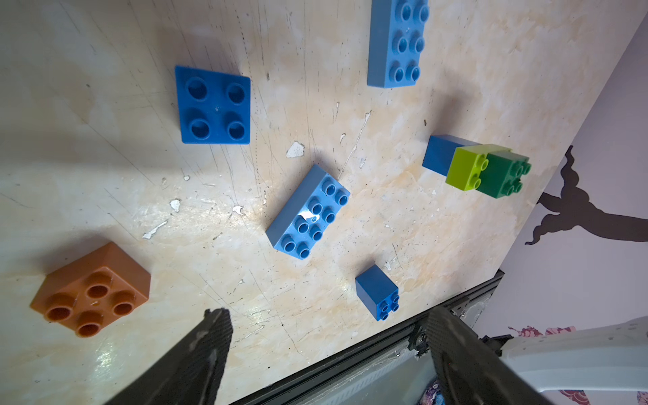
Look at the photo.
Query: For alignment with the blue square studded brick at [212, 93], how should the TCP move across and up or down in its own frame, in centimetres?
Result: The gripper should go 5.3 centimetres to the left and 8.0 centimetres up.
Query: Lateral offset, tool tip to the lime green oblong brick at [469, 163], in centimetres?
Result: Approximately 11.9 centimetres to the right.
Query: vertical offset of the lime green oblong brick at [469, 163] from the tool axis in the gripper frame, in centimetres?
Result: The up/down move of the end effector in its own frame that lines it up with the lime green oblong brick at [469, 163] is 2.4 centimetres up.
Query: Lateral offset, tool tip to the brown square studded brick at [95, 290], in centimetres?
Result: Approximately 11.4 centimetres to the left.
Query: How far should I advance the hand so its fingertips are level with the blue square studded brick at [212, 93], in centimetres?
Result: Looks like 5.0 centimetres.
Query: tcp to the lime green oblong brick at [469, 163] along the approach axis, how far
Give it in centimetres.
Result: 11.6 centimetres or so.
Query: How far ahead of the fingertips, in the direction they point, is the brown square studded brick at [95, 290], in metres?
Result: It's 0.017 metres.
